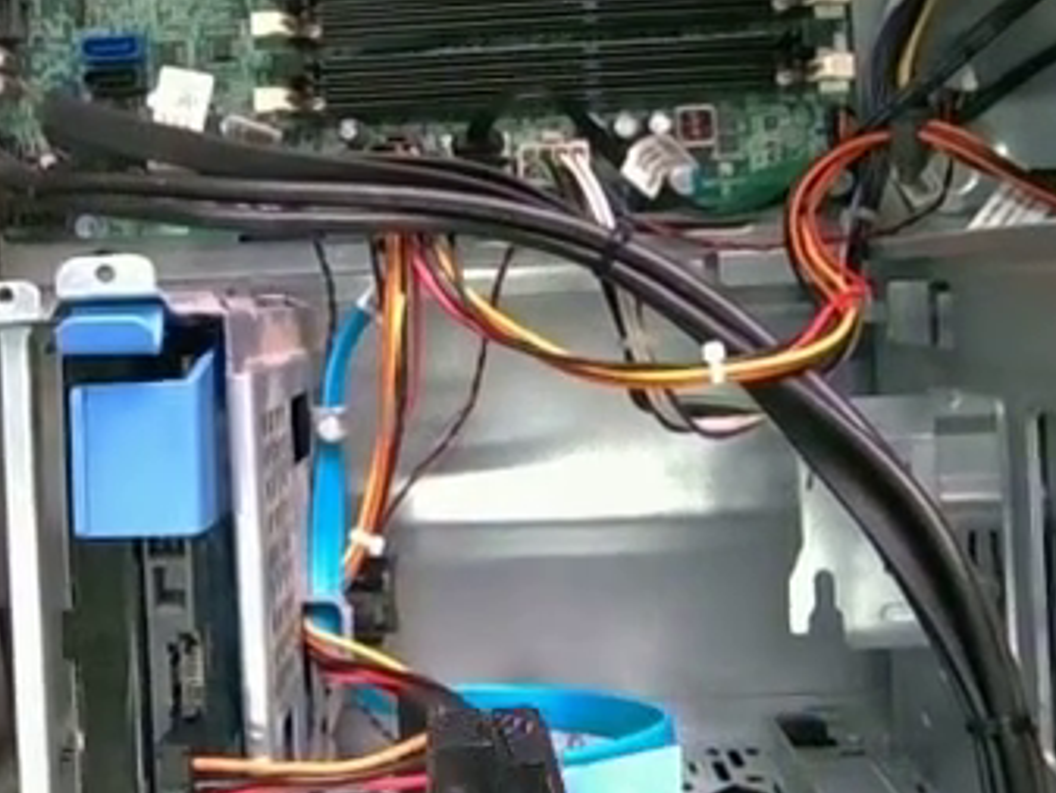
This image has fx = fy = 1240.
Which way should the wrist camera pan, left or right, to push the blue latch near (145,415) out of the image soonest?
[1] right
[2] left
Answer: [1]
Suppose the blue latch and a cup placed at the exact middle of the image trade positions. Which way does the blue latch travel, left or right?
[1] left
[2] right
Answer: [2]
